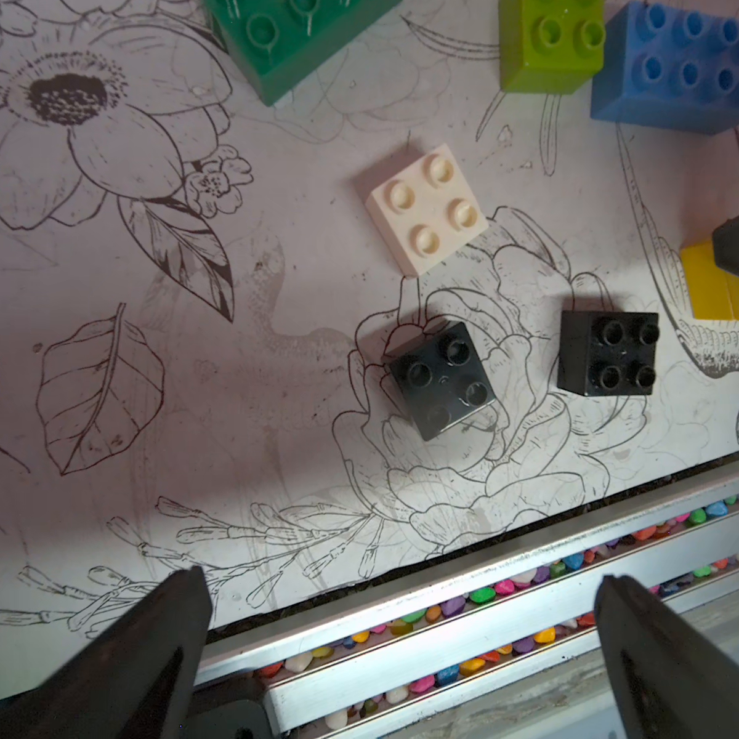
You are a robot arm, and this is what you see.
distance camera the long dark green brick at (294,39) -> approximately 5.1 inches
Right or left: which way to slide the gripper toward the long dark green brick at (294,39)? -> left
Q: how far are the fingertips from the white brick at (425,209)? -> approximately 4.4 inches
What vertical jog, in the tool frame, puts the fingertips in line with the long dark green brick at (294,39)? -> up by 4.5 inches
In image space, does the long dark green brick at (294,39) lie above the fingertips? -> yes
